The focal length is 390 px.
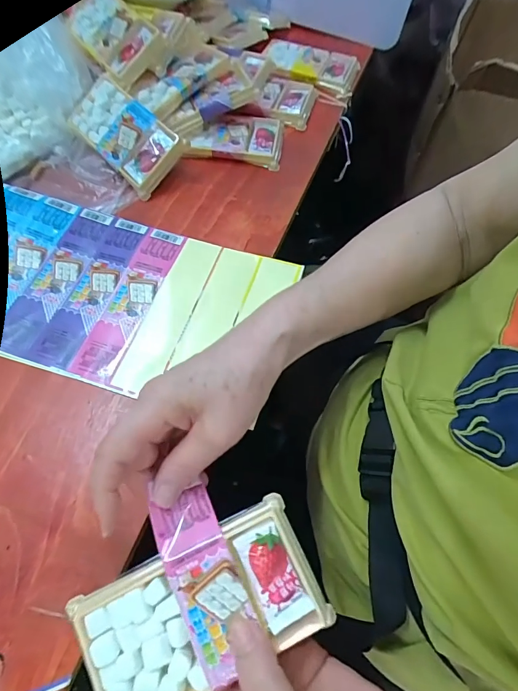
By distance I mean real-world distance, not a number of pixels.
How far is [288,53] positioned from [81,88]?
29.1 cm

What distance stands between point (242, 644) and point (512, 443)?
0.178m

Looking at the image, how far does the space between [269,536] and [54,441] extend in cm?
18.8

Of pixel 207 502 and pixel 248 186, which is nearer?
pixel 207 502

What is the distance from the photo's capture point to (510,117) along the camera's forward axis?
635 millimetres

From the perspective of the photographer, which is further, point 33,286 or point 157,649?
point 33,286

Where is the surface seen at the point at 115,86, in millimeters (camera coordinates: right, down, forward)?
(-159, -287, 430)

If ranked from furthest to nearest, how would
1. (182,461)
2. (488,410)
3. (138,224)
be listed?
(138,224)
(182,461)
(488,410)

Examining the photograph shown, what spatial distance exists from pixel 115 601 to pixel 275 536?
0.098 metres

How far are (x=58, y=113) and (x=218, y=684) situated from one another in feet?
1.852

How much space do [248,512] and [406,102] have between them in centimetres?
121.5

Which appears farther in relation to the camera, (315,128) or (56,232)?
(315,128)

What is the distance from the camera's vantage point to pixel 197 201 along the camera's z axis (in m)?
0.430

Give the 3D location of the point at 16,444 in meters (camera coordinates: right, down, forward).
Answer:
(-0.191, 0.078, 0.306)

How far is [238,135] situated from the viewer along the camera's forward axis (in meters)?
0.457

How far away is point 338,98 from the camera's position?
1.730 ft

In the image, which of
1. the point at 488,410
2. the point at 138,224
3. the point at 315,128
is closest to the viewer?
the point at 488,410

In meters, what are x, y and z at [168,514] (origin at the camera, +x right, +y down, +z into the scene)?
(-0.056, 0.105, 0.241)

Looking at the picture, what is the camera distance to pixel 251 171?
454 millimetres

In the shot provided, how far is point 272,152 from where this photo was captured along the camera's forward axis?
18.01 inches

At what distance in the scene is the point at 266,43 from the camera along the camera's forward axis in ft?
1.769

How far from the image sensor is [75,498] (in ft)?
0.943

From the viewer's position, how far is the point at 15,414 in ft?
1.042
